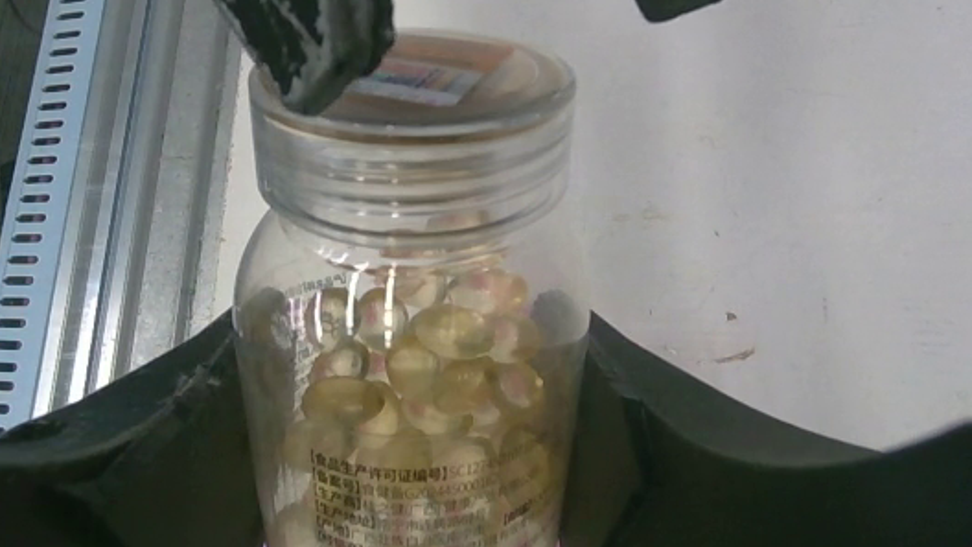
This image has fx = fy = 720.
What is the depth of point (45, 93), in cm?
39.9
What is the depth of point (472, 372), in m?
0.085
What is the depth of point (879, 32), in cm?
31.4
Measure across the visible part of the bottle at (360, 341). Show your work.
Physical span ≈ 4.9 cm
Edges: (238, 341), (584, 341)
Span in pixels = 584 - 238 = 346 px
